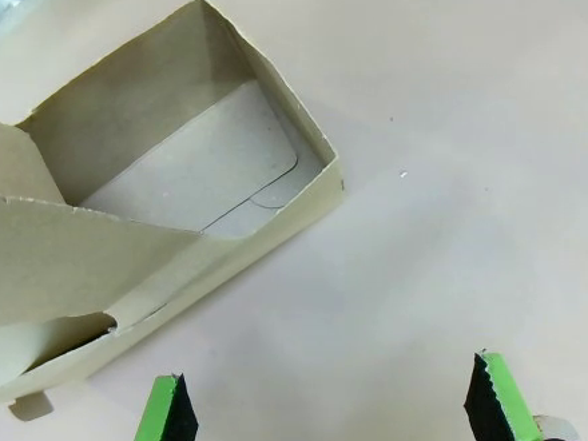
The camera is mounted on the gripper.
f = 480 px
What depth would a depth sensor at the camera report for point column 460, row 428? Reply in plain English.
Maybe 21.9cm.
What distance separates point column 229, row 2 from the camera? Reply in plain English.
I'd say 27.3cm.
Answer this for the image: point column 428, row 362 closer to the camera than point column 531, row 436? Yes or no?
no
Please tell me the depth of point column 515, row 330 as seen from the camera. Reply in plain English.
Looks like 22.2cm.
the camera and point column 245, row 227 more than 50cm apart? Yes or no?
no
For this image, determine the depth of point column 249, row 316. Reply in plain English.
Its depth is about 24.5cm.
